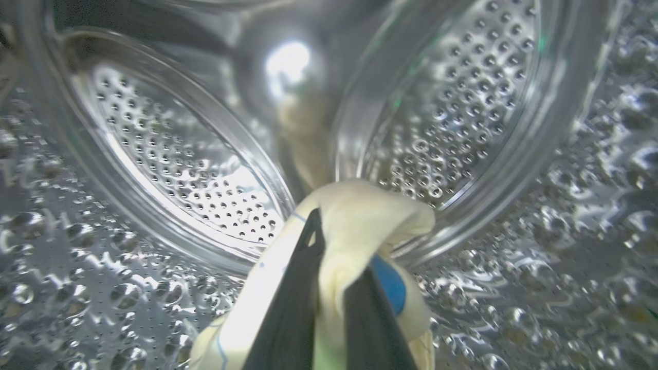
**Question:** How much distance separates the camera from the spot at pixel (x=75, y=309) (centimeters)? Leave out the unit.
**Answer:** 18.5

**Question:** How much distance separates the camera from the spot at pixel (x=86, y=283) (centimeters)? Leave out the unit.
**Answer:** 20.1

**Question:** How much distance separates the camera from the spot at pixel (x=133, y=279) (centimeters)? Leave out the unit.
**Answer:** 22.9

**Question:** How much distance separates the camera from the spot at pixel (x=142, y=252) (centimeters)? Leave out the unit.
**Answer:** 24.7

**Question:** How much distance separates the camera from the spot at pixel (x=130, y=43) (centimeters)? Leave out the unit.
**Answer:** 21.7

